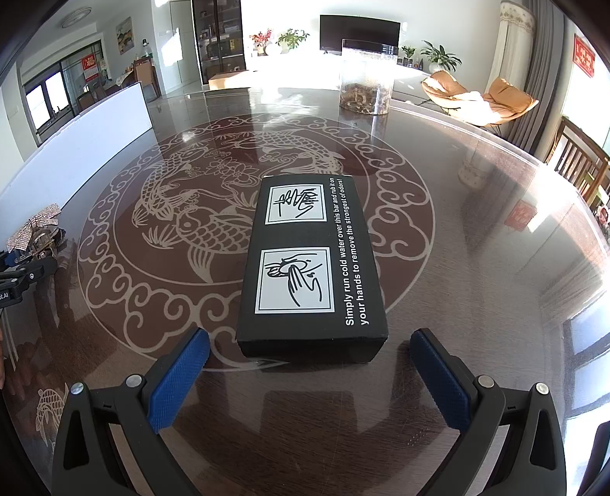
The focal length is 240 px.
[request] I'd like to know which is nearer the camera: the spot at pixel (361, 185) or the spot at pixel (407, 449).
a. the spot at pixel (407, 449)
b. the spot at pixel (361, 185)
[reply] a
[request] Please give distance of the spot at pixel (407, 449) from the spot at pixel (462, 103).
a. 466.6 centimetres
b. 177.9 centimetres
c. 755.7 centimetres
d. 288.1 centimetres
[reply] b
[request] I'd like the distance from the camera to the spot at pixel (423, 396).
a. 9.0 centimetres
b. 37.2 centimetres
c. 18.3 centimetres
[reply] a
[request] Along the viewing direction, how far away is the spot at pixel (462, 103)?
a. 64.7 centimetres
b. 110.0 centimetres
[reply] b
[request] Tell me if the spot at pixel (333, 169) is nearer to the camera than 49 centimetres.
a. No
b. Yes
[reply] b
